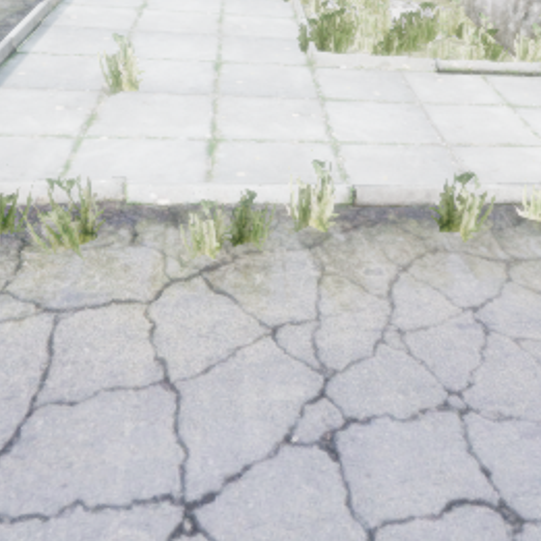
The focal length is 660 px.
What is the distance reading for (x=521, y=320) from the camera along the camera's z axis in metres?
3.70

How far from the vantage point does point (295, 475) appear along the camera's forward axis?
2.91 m

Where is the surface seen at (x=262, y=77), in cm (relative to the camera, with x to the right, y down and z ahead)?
(-5, -202, 683)

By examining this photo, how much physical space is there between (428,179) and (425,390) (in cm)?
229

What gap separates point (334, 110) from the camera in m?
6.17

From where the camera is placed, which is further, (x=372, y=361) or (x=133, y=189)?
(x=133, y=189)

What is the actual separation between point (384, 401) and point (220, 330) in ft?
3.12

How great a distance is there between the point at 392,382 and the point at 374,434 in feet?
1.12

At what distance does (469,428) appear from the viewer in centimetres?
308

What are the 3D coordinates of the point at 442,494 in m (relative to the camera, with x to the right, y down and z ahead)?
(0.74, 0.92, 2.81)

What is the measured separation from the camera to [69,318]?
12.2ft

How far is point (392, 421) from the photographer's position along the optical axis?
10.2 ft

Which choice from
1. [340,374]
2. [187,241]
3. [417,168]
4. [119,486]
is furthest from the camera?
[417,168]

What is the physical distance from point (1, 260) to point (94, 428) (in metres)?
1.46

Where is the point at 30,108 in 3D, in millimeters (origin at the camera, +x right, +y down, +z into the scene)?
(-1959, -1398, 5916)

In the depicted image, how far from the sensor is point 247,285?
3.96 metres

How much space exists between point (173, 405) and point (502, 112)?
470cm

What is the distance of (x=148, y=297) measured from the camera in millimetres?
3866

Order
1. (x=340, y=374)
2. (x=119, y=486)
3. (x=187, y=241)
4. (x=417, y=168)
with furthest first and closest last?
(x=417, y=168) → (x=187, y=241) → (x=340, y=374) → (x=119, y=486)

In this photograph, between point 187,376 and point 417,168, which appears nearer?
point 187,376

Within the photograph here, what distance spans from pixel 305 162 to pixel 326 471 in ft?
9.51

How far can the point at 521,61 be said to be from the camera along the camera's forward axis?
760cm
